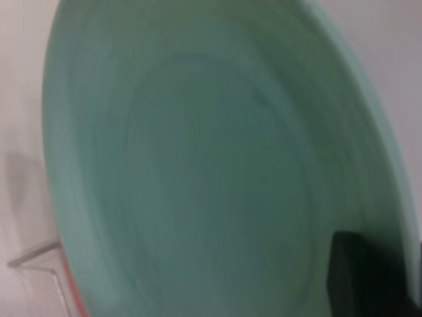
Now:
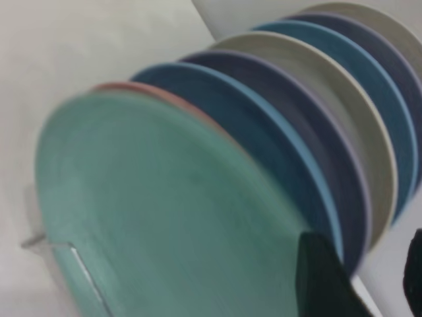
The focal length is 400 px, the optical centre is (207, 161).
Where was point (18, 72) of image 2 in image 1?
[34, 110]
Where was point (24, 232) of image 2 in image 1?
[15, 252]
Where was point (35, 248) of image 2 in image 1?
[22, 268]
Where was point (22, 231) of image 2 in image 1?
[14, 251]
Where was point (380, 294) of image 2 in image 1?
out of view
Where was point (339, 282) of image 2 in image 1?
on the gripper
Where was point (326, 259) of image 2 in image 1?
on the gripper
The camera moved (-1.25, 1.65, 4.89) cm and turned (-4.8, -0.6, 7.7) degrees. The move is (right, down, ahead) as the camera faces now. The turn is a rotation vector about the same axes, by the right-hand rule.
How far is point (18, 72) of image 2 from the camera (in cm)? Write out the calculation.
In image 1: (34, 110)
Lens distortion: small
Corrected for the turn = (34, 110) rotated by (4.8, 0.6, -7.7) degrees = (29, 100)
Disparity in y = 100 − 72 = 28 px
Pixels from centre = 100 − 161 = -61 px
Depth = (focal length × move down − pixels from centre × move ahead) ÷ disparity = (400 × 1.65 − (-61) × 4.89) ÷ 28 = (660 − (-298.29)) ÷ 28 = 958.29 ÷ 28 = 34.2 cm
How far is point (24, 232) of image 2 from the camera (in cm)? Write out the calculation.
In image 1: (15, 252)
Lens distortion: small
Corrected for the turn = (15, 252) rotated by (4.8, 0.6, -7.7) degrees = (35, 241)
Disparity in x = 35 − 24 = 11 px
Pixels from centre = 35 − 207 = -172 px
Depth = (focal length × move right − pixels from centre × move ahead) ÷ disparity = (400 × (-1.25) − (-172) × 4.89) ÷ 11 = (-500 − (-841.08)) ÷ 11 = 341.08 ÷ 11 = 31.0 cm
